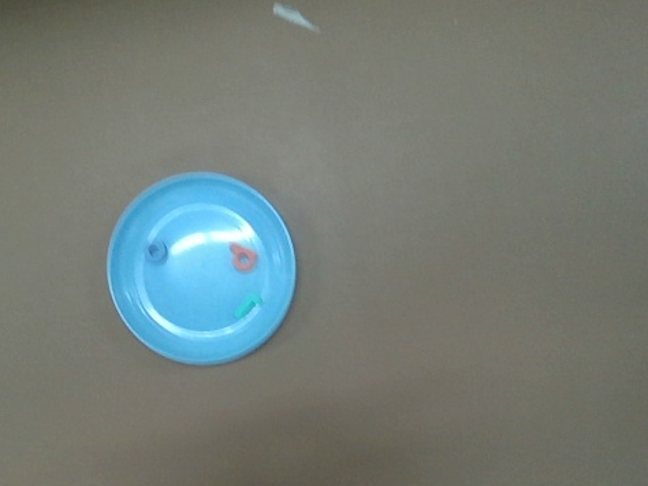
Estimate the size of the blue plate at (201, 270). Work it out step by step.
True span ≈ 20.0 cm
Opposite edges: (201, 173), (201, 363)
Span in the image = 363 − 173 = 190 px
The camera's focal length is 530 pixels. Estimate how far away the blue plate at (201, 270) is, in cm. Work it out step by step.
Depth = focal length × true span / span in the image = 530 × 20.0 / 190 = 55.8 cm
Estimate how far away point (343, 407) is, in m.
0.58
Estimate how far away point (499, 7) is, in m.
0.55
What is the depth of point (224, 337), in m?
0.57
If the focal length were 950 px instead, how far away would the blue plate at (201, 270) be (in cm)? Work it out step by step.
Depth = focal length × true span / span in the image = 950 × 20.0 / 190 = 100.0 cm
